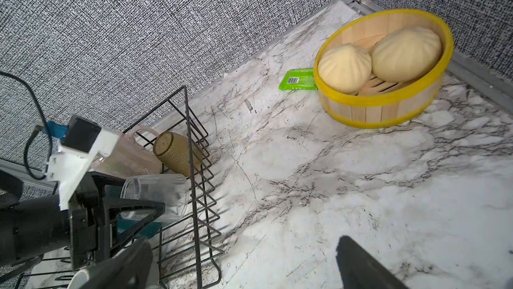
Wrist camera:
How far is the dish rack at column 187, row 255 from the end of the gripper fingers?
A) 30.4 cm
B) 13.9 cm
A
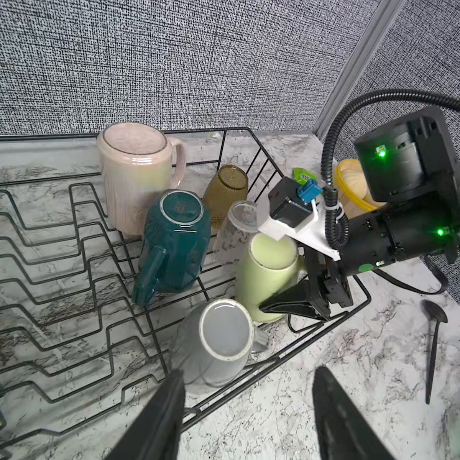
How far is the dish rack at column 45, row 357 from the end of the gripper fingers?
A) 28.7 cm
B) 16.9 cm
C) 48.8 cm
A
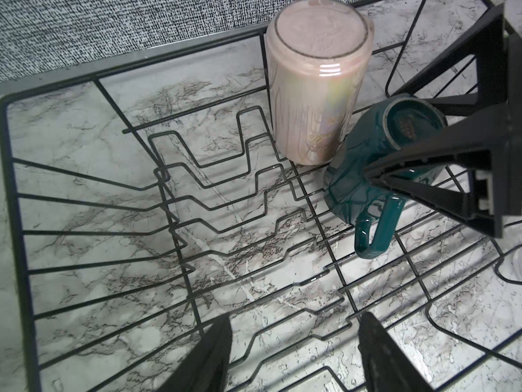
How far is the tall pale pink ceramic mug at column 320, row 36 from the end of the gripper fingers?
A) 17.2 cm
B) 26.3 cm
A
